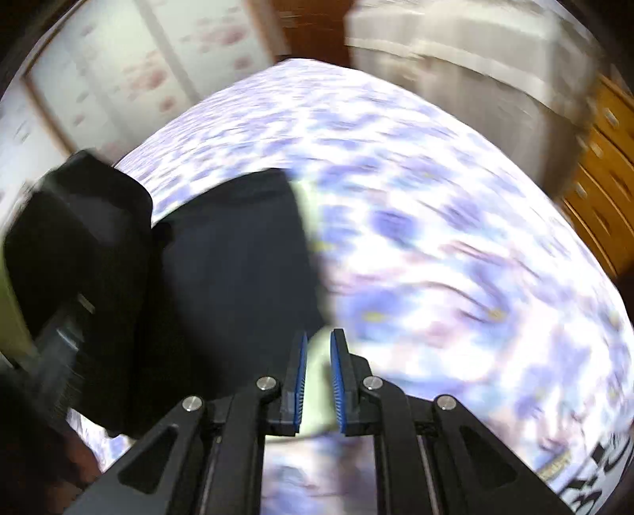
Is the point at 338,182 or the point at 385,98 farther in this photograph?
the point at 385,98

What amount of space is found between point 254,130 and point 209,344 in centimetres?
43.6

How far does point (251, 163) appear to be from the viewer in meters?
0.345

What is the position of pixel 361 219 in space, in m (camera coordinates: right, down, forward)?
(0.042, -0.052, 0.227)

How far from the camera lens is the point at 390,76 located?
0.924 meters

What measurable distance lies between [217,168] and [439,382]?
1.448ft

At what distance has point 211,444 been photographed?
0.184ft

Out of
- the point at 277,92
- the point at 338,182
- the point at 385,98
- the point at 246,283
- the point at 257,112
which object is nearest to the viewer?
the point at 246,283

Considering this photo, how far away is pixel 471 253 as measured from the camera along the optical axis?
17.4cm

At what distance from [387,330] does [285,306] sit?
79 millimetres

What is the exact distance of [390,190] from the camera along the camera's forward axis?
0.235 meters

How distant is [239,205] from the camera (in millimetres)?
263

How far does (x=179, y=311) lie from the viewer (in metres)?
0.201

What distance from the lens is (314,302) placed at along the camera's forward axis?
183 millimetres

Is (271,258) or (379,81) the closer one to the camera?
(271,258)

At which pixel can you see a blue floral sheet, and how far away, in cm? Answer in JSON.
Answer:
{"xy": [416, 221], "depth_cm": 20.8}

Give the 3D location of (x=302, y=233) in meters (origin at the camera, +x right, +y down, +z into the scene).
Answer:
(-0.015, -0.037, 0.229)

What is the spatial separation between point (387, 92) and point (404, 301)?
41.2 cm
